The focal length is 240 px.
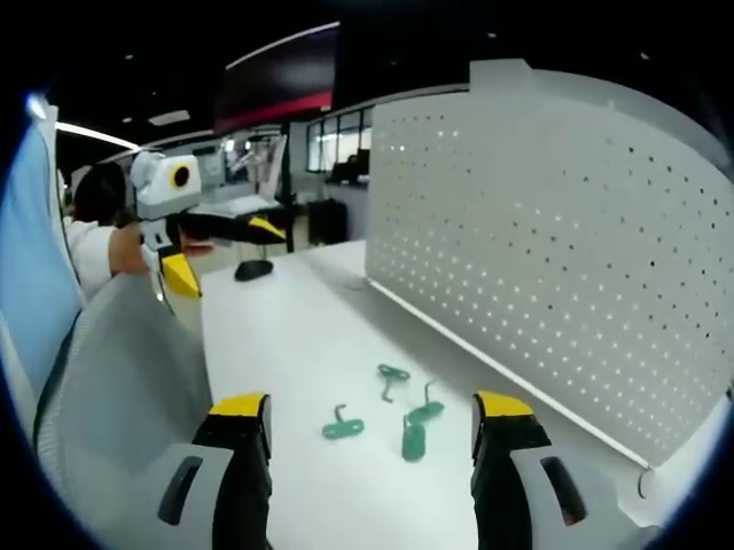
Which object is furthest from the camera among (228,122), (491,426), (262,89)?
(228,122)

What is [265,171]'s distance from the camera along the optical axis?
2.877 feet

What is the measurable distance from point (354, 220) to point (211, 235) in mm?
2449

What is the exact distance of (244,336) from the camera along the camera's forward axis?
1.141 ft

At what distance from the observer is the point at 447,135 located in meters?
0.28

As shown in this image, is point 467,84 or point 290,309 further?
point 467,84

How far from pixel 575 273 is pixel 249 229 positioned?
0.36 meters

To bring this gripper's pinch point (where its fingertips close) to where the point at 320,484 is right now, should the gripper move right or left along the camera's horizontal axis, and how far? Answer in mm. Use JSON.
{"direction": "left", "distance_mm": 59}

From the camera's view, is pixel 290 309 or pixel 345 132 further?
pixel 345 132

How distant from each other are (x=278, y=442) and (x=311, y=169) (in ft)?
18.65

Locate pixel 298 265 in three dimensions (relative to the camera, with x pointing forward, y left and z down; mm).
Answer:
(593, 182, -45)

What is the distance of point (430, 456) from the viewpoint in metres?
0.20

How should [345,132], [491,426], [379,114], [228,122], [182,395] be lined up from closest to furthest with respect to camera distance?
[491,426]
[182,395]
[379,114]
[228,122]
[345,132]

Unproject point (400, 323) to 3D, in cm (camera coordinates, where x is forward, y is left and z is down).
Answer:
(40.8, -5.0, 6.9)

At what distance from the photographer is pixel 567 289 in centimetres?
20.9

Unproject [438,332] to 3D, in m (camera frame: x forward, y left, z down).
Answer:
(0.387, -0.112, 0.083)

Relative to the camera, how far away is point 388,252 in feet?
1.50

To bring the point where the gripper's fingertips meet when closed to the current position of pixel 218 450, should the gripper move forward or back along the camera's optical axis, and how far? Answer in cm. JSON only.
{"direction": "back", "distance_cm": 7.3}

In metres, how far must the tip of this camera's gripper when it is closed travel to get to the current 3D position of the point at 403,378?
0.18

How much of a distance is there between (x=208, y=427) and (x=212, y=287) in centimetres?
50.8

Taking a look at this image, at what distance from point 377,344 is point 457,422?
0.17 m

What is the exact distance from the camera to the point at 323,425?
0.23 metres

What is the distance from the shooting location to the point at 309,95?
1.819ft

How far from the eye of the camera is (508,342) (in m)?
0.29

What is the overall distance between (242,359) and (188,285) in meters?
0.19

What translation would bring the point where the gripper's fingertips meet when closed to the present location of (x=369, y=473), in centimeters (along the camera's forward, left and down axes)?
(5.5, 1.3, 13.0)

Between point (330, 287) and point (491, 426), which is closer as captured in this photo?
point (491, 426)
